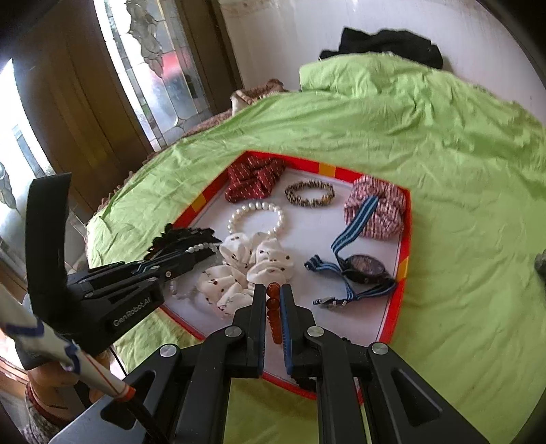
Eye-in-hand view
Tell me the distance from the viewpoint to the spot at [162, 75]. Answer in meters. About 0.632 meters.
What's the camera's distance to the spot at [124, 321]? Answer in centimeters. Roughly 9.1 centimeters from the viewpoint.
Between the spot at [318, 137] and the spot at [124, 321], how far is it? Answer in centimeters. They're about 42.3 centimeters apart.
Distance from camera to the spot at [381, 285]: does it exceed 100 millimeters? Yes.
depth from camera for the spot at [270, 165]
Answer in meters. About 0.293 meters.
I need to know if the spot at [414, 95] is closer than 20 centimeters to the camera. No.
